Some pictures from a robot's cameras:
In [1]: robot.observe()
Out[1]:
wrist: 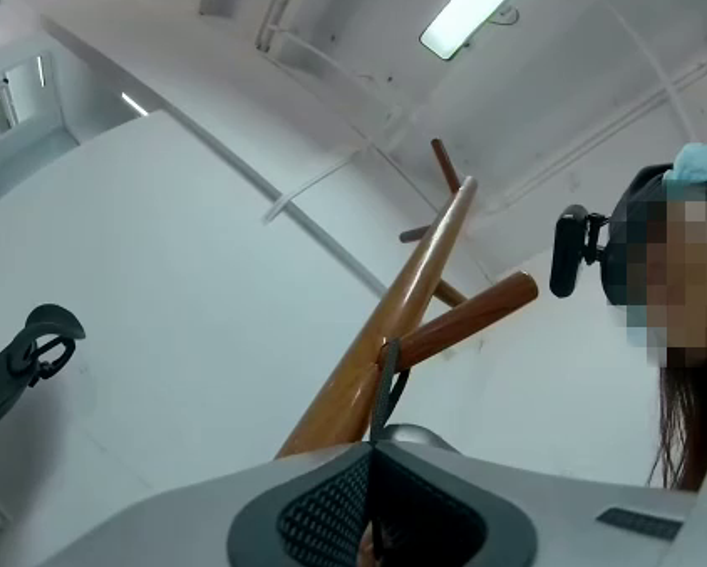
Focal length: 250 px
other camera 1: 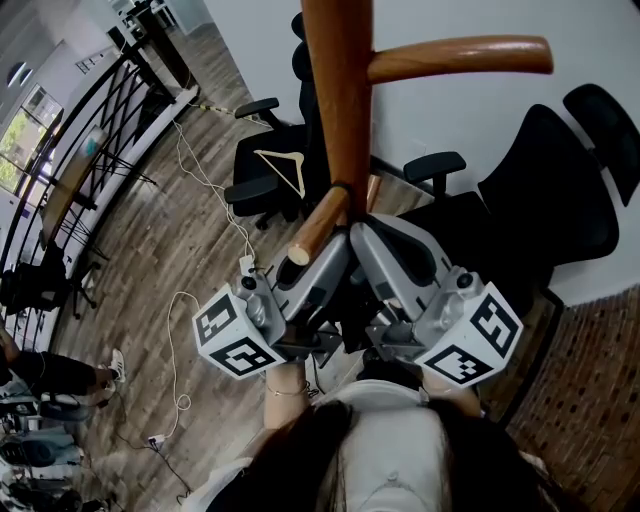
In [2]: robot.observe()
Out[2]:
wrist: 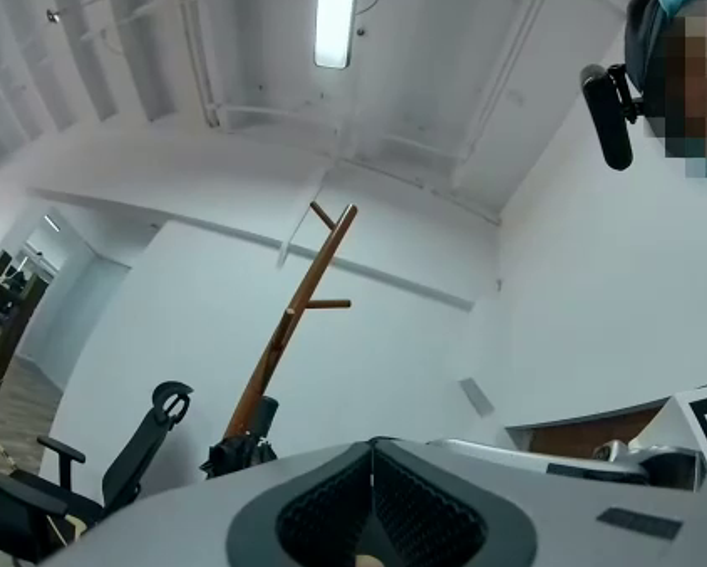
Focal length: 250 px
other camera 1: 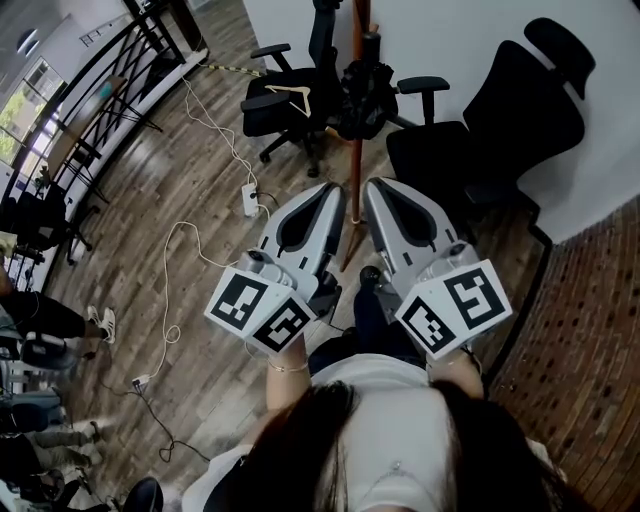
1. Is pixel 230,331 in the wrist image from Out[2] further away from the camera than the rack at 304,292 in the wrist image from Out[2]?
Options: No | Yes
Yes
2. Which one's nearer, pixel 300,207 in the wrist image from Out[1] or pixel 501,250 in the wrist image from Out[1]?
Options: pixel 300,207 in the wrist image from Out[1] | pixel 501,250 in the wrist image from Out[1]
pixel 300,207 in the wrist image from Out[1]
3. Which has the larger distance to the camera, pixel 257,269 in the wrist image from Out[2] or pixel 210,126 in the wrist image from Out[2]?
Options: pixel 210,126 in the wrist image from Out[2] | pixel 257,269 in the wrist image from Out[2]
pixel 210,126 in the wrist image from Out[2]
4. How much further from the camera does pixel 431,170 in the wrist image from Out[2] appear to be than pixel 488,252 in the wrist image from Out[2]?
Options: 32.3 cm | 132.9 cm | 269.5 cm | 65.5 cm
32.3 cm
